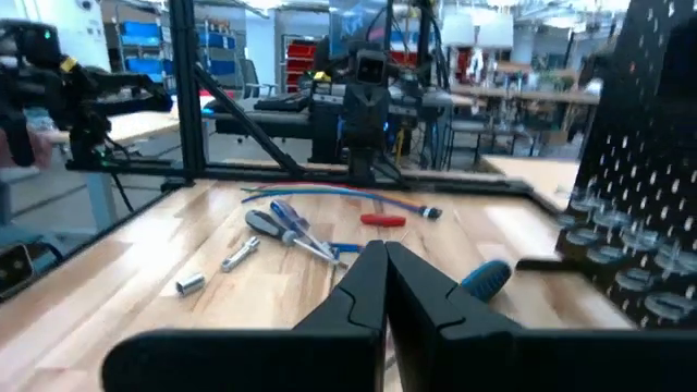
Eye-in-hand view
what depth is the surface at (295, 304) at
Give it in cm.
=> 39.5 cm
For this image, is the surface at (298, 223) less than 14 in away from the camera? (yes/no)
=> no
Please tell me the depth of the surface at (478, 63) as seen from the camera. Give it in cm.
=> 276.5 cm
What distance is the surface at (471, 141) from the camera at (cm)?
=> 323.8 cm
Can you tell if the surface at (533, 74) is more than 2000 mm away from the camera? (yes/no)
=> yes
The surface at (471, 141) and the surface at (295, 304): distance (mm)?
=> 3133 mm
